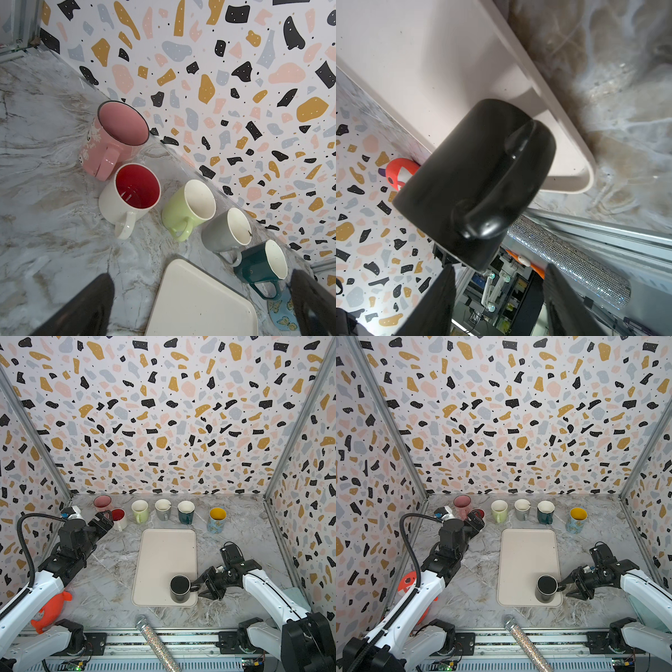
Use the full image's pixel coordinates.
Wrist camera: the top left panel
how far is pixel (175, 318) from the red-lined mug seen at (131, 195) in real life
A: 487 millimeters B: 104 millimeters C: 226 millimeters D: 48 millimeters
C: 226 millimeters
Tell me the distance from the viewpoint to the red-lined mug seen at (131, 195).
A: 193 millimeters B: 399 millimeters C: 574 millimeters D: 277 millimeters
B: 399 millimeters
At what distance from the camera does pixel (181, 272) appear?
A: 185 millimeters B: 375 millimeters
B: 375 millimeters
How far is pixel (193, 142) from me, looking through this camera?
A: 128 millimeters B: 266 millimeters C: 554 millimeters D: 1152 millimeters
C: 554 millimeters
